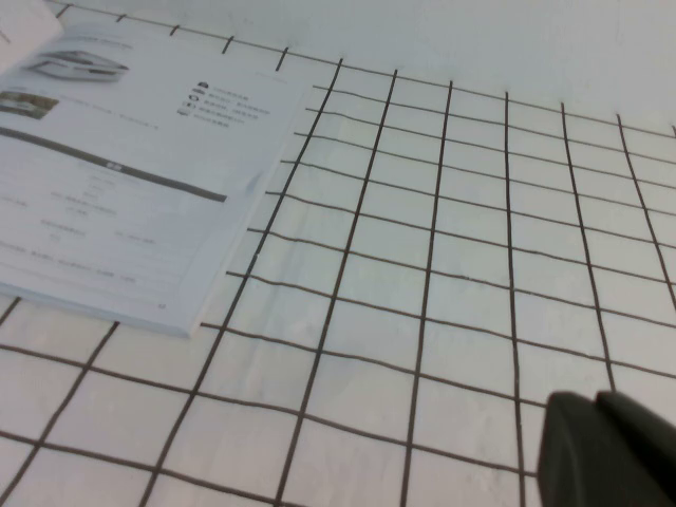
How far back from the lens is the page @ (117, 181)?
=> Depth: 39.3 cm.
How far back from the lens is the spot at pixel (420, 125)?
=> Depth: 51.5 cm.
How far back from the lens is the spot at pixel (290, 48)?
=> Depth: 58.1 cm.
How far back from the lens is the spot at pixel (488, 116)?
=> Depth: 54.4 cm.
How far back from the lens is the spot at pixel (257, 453)?
=> Depth: 27.6 cm.
How far back from the lens is the spot at pixel (411, 252)?
=> Depth: 39.3 cm.
Which is closer to where the photo was taken from, the spot at pixel (425, 92) or the spot at pixel (259, 276)?
=> Should be the spot at pixel (259, 276).
